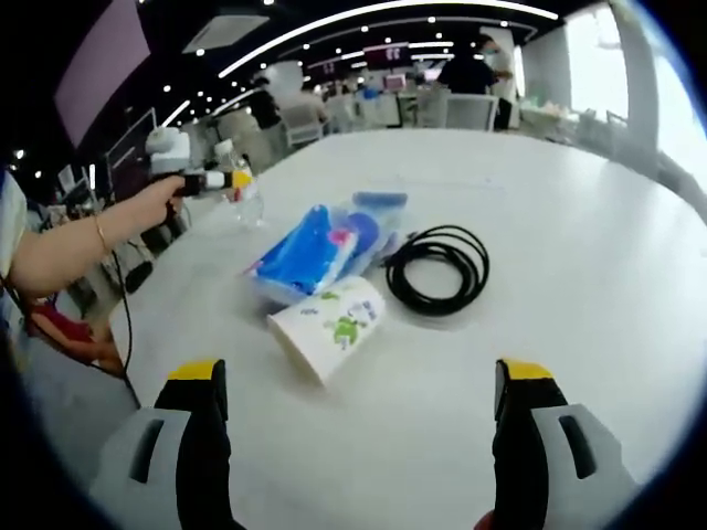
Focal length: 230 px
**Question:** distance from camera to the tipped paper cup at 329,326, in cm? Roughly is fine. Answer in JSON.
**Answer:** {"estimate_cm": 16}

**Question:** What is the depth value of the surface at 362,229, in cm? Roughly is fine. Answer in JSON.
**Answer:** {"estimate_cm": 32}

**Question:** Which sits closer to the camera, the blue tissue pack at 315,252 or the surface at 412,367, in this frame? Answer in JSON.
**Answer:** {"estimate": "surface at 412,367"}

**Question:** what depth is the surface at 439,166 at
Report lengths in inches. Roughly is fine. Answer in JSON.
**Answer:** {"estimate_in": 19}

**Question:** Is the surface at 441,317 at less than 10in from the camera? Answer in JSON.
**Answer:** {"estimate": true}

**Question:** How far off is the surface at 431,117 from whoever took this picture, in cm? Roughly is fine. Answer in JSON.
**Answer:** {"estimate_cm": 241}

